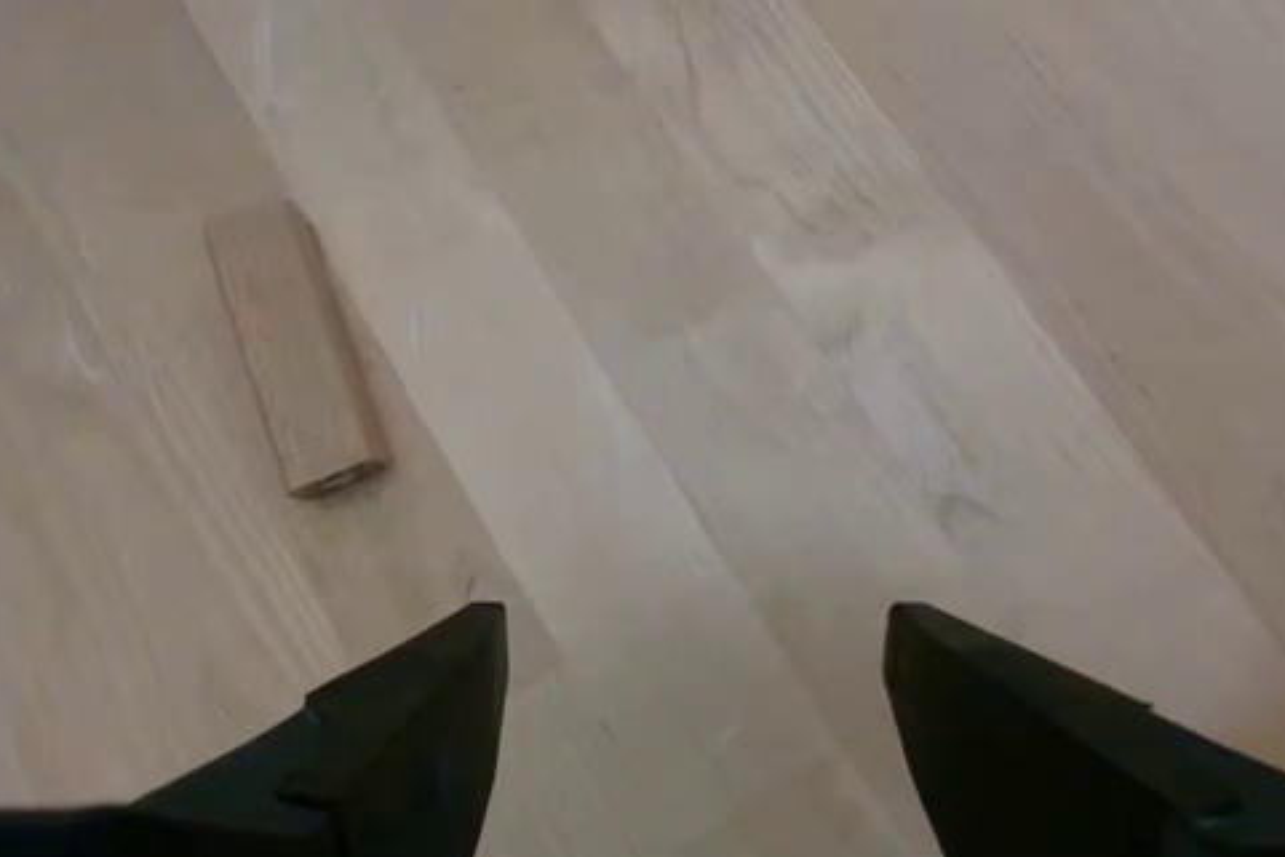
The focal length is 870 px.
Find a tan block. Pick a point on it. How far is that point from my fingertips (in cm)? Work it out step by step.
Where the fingertips would meet: pixel (709, 634), depth ≈ 10.9 cm
Tan block: pixel (295, 348), depth ≈ 22.0 cm
Forward = object depth - fingertip depth = 22.0 - 10.9 = 11.1 cm
Right of the fingertips ≈ -9.5 cm
Down from the fingertips ≈ -5.4 cm
Distance = sqrt(forward^2 + right^2 + down^2) = sqrt(11.1^2 + (-9.5)^2 + (-5.4)^2) = 15.6 cm
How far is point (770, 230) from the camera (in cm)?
21.6
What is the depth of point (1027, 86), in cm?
21.1
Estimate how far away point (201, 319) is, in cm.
23.5
